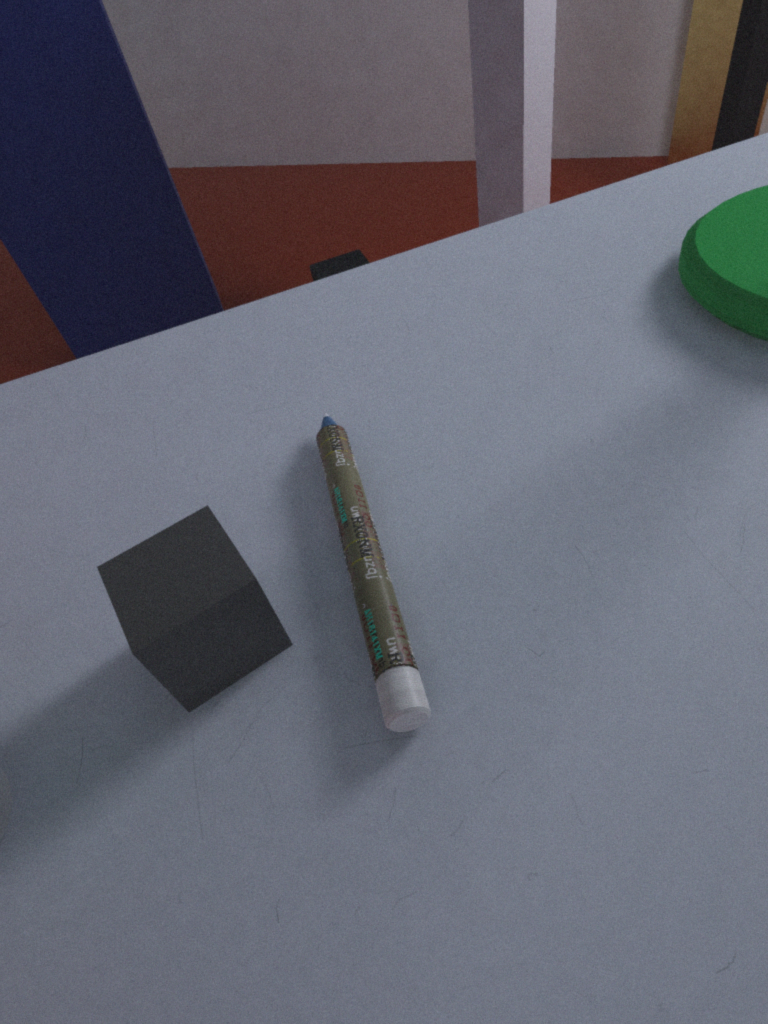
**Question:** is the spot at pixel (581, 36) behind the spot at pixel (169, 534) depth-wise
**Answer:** yes

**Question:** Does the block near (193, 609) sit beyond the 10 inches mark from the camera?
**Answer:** no

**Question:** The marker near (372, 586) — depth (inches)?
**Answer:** 7.4 inches

